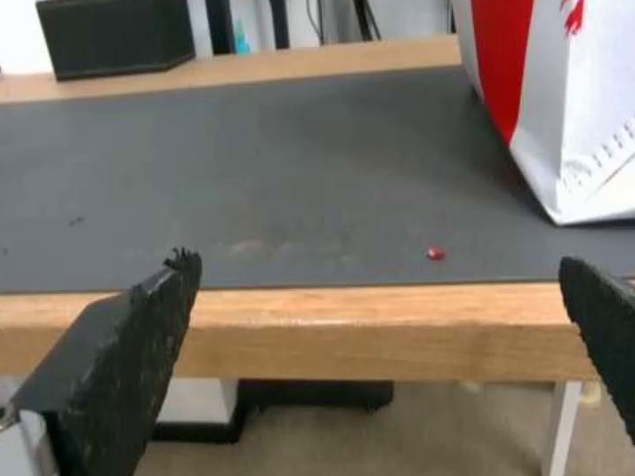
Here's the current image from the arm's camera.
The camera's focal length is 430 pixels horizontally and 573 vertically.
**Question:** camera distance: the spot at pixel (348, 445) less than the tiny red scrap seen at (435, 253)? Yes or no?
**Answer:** No.

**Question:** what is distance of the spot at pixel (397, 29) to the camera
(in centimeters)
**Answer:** Maybe 284.5 cm.

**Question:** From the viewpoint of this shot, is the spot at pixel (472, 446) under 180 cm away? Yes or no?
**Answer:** Yes.

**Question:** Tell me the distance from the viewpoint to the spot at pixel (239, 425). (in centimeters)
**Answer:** Roughly 119.0 cm.

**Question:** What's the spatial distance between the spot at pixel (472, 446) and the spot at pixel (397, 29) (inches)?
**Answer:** 89.8 in or so.

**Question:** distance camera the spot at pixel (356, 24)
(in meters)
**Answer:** Approximately 2.807 m.

